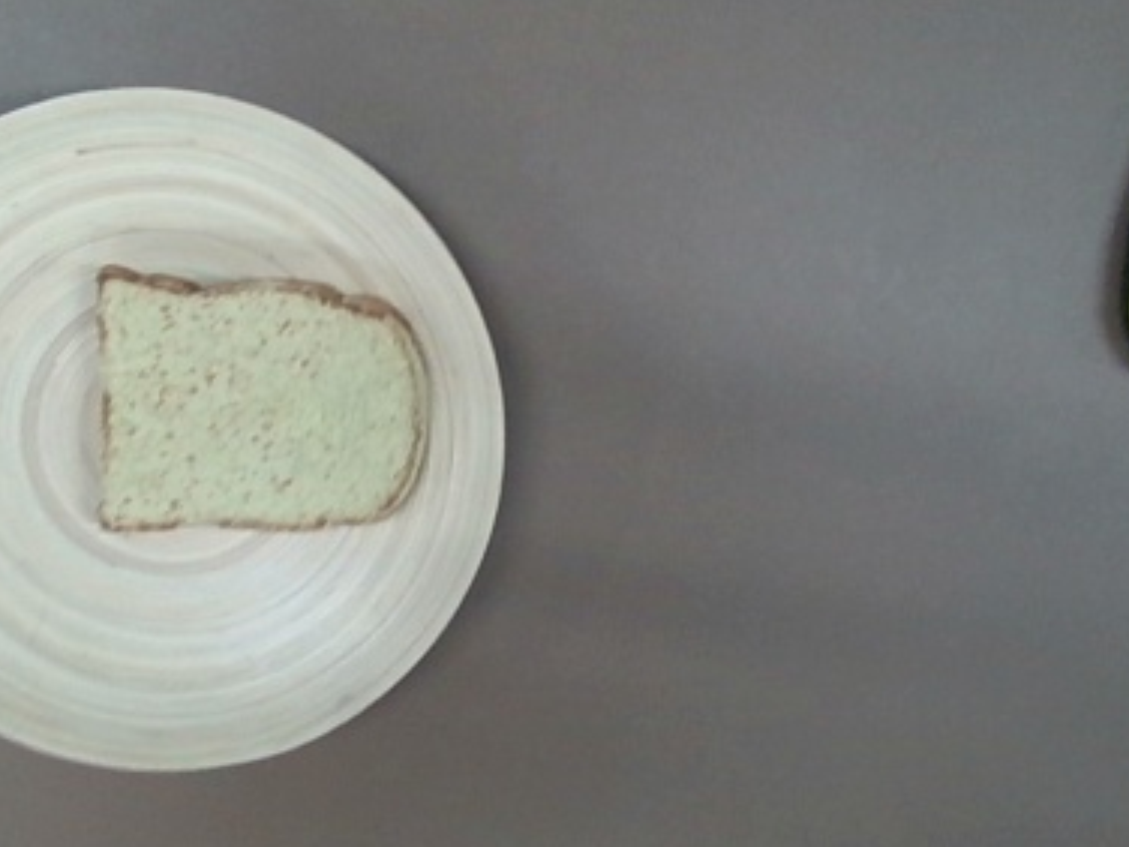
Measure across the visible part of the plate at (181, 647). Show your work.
Real span ≈ 30.8 cm
Edge pixels: (153, 91), (153, 767)
Span in pixels = 767 - 91 = 676 px
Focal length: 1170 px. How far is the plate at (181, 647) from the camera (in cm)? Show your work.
Depth = focal length · real span / span in pixels = 1170 · 30.8 / 676 = 53.3 cm
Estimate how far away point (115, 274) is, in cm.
50.4
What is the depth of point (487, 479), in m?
0.53
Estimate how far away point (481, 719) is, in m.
0.60
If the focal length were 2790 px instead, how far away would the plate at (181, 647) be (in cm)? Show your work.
Depth = focal length · real span / span in pixels = 2790 · 30.8 / 676 = 127.1 cm
